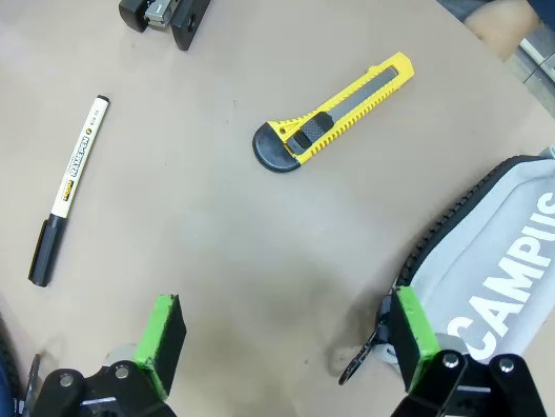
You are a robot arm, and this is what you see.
Prompt: does the grey pouch at column 517, row 258 exceed 500 mm in distance from the camera
(A) No (B) Yes
Response: A

Prompt: does point column 26, row 316 exceed 120 mm in distance from the camera
(A) Yes (B) No
Response: A

Prompt: does point column 496, row 304 exceed 400 mm in distance from the camera
(A) Yes (B) No
Response: B

Prompt: does point column 465, row 244 exceed 200 mm in distance from the camera
(A) Yes (B) No
Response: A

Prompt: does point column 254, row 85 exceed 110 mm in distance from the camera
(A) Yes (B) No
Response: A

Prompt: does point column 249, row 43 exceed 100 mm in distance from the camera
(A) Yes (B) No
Response: A

